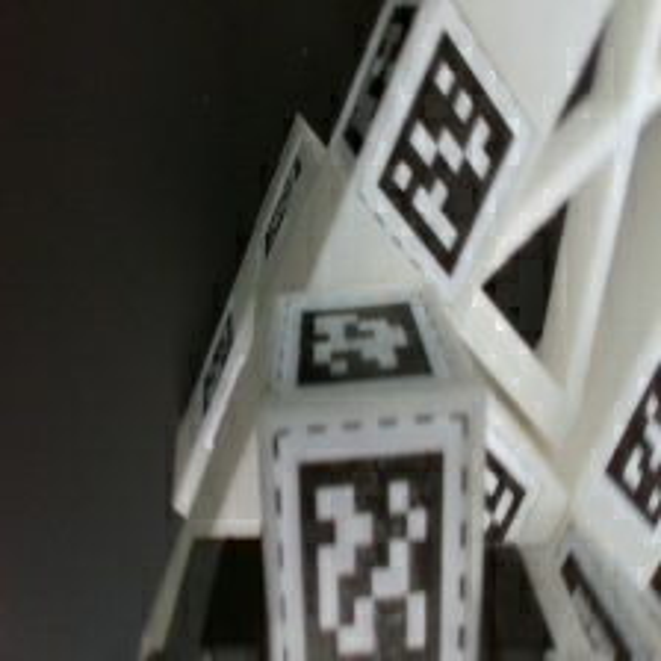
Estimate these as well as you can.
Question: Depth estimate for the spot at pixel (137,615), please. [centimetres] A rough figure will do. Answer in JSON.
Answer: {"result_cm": 21}

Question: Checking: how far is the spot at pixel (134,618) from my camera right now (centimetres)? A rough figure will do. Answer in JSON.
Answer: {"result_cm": 21}

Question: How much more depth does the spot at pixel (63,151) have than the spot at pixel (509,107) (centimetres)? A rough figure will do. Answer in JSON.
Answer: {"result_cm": 6}

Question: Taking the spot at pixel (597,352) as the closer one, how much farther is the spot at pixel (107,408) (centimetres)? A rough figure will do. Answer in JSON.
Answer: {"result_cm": 5}

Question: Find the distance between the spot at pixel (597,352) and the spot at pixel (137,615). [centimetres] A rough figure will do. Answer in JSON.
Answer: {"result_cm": 20}

